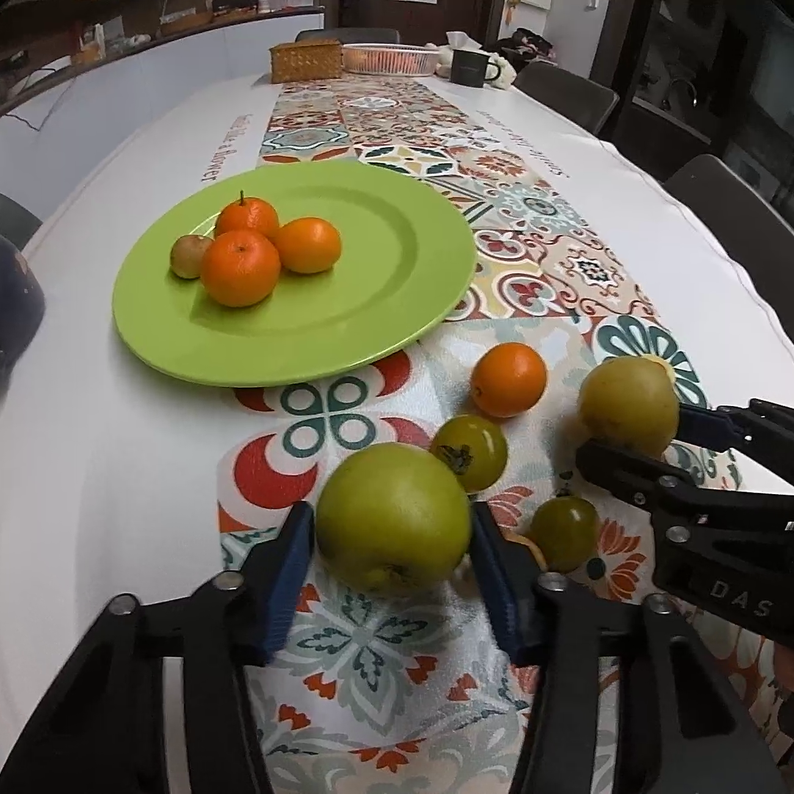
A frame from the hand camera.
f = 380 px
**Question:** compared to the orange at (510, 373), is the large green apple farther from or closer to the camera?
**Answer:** Closer.

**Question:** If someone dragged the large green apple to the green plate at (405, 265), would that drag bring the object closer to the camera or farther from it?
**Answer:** Farther.

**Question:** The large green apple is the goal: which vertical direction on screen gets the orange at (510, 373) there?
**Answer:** Down.

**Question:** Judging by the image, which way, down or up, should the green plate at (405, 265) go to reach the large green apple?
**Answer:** Down.

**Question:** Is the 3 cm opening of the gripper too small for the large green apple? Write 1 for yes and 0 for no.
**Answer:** 1

